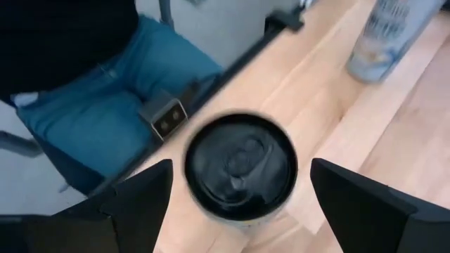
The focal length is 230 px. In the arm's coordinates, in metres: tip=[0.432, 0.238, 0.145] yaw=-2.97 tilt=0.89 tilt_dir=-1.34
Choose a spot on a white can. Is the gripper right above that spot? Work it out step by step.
White can: at (401, 17)
Spot straight below the gripper: (245, 166)
Error right in the picture ≈ 0.166 m
Error up in the picture ≈ 0.171 m
Picture right, in the arm's axes = (cos(yaw), sin(yaw)) = (cos(-2.97), sin(-2.97)) = (-0.985, -0.171)
Picture up, in the arm's axes = (-sin(yaw), cos(yaw)) = (0.171, -0.985)
Move = error right × picture right + error up × picture up = 0.166 × (-0.985, -0.171) + 0.171 × (0.171, -0.985) = (-0.134, -0.197) m
Target = tip + move = (0.432, 0.238) + (-0.134, -0.197) = (0.298, 0.041) m
Length of the move = √((-0.134)² + (-0.197)²) = 0.238 m
Lined up (within 0.02 m)? 0.238 ≥ 0.02, so no
